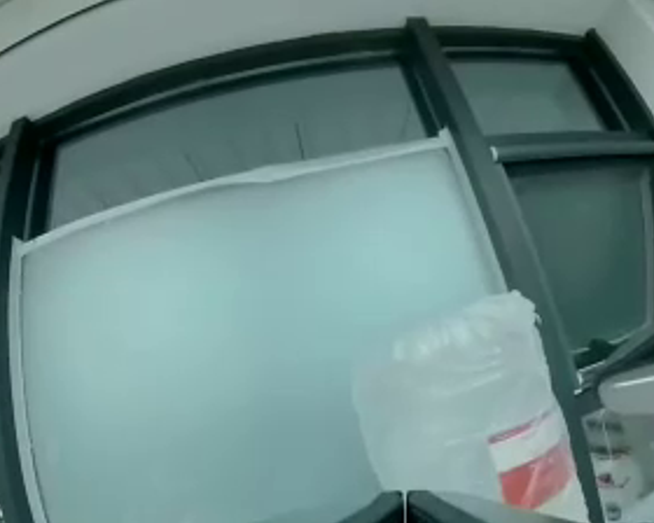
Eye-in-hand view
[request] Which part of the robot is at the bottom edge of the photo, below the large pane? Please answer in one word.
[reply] Gripper
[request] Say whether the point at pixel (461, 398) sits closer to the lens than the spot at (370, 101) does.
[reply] yes
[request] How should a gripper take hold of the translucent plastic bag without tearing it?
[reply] It should grasp the gathered plastic gently and lift slowly, avoiding sharp edges.
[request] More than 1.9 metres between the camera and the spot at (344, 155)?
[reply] no
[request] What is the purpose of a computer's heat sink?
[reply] Drawing heat away from components
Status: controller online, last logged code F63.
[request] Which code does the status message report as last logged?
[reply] The last logged code is F63.
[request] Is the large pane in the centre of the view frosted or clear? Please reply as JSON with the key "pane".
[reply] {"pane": "frosted"}
